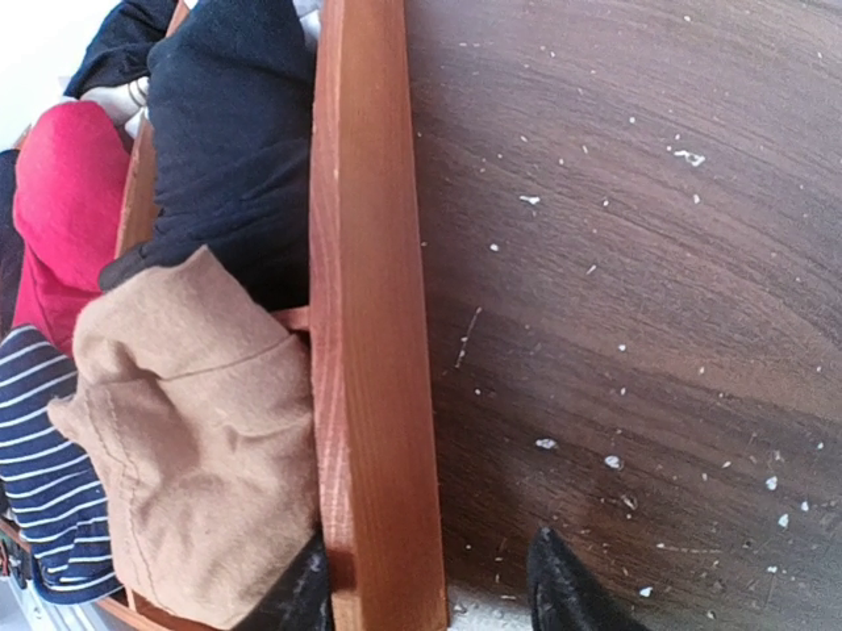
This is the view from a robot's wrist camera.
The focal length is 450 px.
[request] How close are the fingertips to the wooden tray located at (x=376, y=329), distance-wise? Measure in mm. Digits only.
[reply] 53
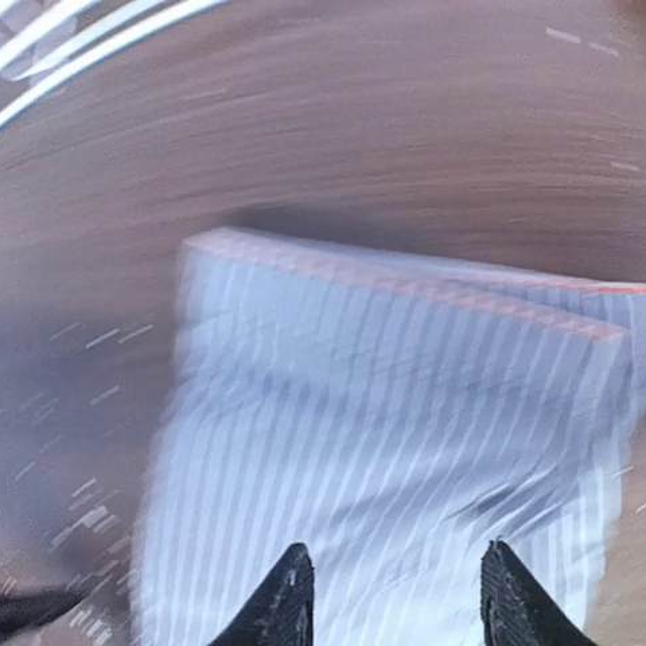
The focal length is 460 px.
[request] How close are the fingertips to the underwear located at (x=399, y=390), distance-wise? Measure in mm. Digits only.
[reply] 64
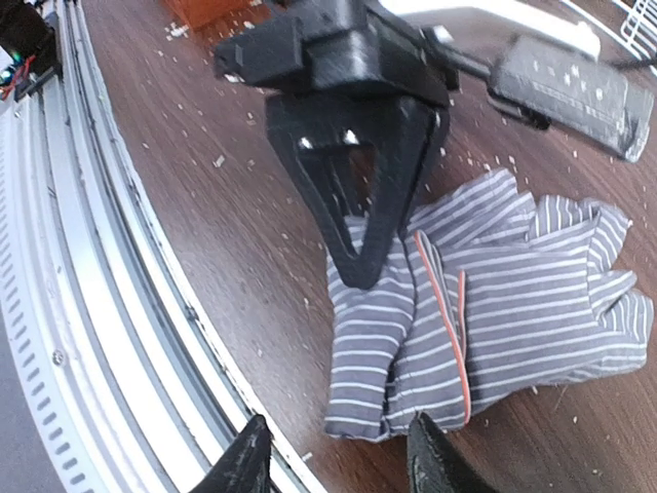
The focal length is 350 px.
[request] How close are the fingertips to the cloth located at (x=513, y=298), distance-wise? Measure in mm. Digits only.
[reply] 104
